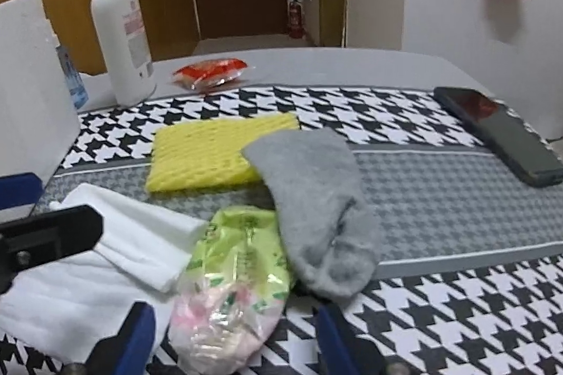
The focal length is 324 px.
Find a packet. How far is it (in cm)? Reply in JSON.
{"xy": [234, 283], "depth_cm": 13.0}
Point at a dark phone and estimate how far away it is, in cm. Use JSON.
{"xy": [497, 134], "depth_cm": 21.8}
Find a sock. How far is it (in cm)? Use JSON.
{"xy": [319, 214], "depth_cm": 14.4}
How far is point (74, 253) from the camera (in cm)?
11.3
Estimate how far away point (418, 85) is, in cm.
31.5
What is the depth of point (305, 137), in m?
0.192
